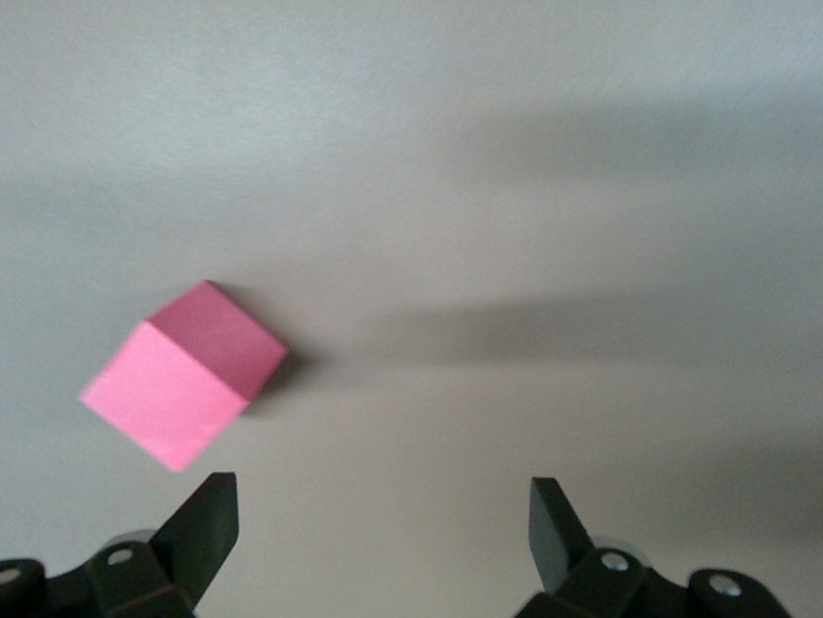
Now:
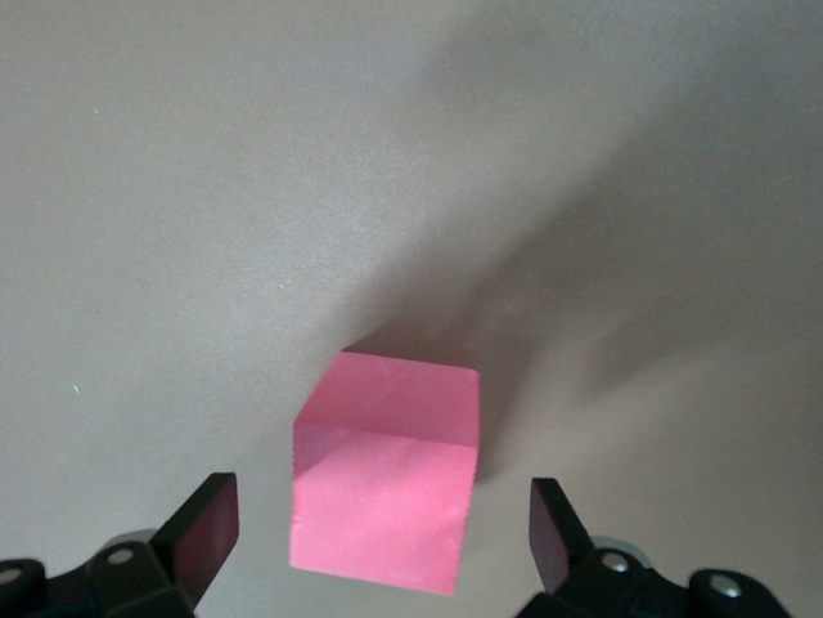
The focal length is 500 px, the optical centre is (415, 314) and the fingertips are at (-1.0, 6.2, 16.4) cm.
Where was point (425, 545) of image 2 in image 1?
[178, 434]
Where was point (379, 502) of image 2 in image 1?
[166, 395]
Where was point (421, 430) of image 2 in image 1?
[219, 369]
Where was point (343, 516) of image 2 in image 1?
[139, 391]
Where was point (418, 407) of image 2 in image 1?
[229, 354]
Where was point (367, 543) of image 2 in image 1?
[143, 414]
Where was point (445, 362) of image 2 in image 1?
[269, 332]
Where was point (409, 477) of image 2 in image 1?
[195, 390]
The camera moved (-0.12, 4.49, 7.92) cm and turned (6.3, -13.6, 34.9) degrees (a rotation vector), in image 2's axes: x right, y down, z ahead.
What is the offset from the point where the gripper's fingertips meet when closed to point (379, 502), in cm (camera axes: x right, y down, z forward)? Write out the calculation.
In image 1: (166, 395)
Lens distortion: small
With the camera's turn undone = (166, 395) rotated by (-6.3, 13.6, -34.9) degrees = (389, 533)
Parallax in y = 533 − 502 = 31 px
Pixels from centre = 533 − 314 = 219 px
Depth = (focal length × move down − pixels from centre × move ahead) ÷ parallax = (500 × 4.49 − 219 × 7.92) ÷ 31 = (2245 − 1734.48) ÷ 31 = 510.52 ÷ 31 = 16.5 cm
Right of the camera = (x − centre x) × depth ÷ focal length = (379 − 415) × 16.5 ÷ 500 = -1.2 cm
Down from the camera = (y − centre y) × depth ÷ focal length = (502 − 314) × 16.5 ÷ 500 = 6.2 cm
From the fingertips = (right, down, depth) − fingertips = (-1.2, 6.2, 16.5) − (-1.0, 6.2, 16.4) = (-0.2, 0.0, 0.1) cm
Between the fingers? yes
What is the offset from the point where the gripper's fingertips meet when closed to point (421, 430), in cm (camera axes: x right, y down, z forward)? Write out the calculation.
In image 1: (219, 369)
Lens distortion: small
With the camera's turn undone = (219, 369) rotated by (-6.3, 13.6, -34.9) degrees = (416, 485)
Parallax in y = 485 − 430 = 55 px
Pixels from centre = 485 − 314 = 171 px
Depth = (focal length × move down − pixels from centre × move ahead) ÷ parallax = (500 × 4.49 − 171 × 7.92) ÷ 55 = (2245 − 1354.32) ÷ 55 = 890.68 ÷ 55 = 16.2 cm
Right of the camera = (x − centre x) × depth ÷ focal length = (421 − 415) × 16.2 ÷ 500 = 0.2 cm
Down from the camera = (y − centre y) × depth ÷ focal length = (430 − 314) × 16.2 ÷ 500 = 3.8 cm
From the fingertips = (right, down, depth) − fingertips = (0.2, 3.8, 16.2) − (-1.0, 6.2, 16.4) = (1.2, -2.4, -0.2) cm
Between the fingers? no
